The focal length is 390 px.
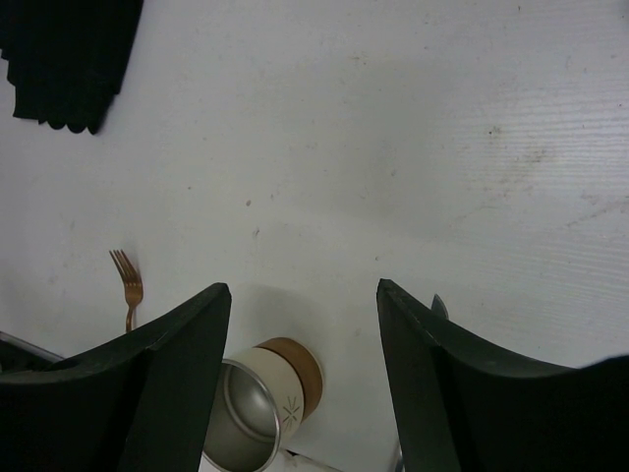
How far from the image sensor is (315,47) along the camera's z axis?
1.003 feet

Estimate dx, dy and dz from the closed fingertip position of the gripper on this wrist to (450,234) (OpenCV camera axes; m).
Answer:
(0.098, -0.022, 0.118)

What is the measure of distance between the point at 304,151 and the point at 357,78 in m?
0.069

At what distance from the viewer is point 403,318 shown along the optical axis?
0.104 meters

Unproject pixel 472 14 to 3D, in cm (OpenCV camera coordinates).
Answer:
(10.4, -15.0, 25.6)

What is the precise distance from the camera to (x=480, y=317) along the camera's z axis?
0.856 ft

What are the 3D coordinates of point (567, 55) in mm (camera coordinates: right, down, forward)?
(153, -112, 234)

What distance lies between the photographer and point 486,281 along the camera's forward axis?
10.17 inches

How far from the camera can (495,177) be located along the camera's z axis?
0.833 feet

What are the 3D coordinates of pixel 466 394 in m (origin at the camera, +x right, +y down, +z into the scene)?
(0.024, 0.025, 0.061)

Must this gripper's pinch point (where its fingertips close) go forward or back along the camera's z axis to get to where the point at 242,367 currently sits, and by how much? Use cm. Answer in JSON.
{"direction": "forward", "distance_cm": 9.9}

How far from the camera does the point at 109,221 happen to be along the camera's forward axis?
1.375 ft

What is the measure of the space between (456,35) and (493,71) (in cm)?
3.6

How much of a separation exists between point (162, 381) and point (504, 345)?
0.235m

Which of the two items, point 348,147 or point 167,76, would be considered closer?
point 348,147

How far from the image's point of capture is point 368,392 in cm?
29.8

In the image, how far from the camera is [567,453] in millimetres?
42

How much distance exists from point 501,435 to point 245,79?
338 mm

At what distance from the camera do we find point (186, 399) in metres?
0.100

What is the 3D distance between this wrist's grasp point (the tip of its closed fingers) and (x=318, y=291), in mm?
165

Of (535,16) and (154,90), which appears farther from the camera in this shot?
(154,90)

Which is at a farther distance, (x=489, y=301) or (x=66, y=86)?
(x=66, y=86)

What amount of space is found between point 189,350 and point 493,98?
244 mm

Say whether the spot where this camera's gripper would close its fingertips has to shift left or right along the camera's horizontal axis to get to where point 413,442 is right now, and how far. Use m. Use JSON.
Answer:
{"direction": "right", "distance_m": 0.029}

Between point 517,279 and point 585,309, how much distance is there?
41 millimetres

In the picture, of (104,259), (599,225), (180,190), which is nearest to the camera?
(599,225)

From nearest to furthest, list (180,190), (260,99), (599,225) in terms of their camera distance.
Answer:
(599,225) → (260,99) → (180,190)
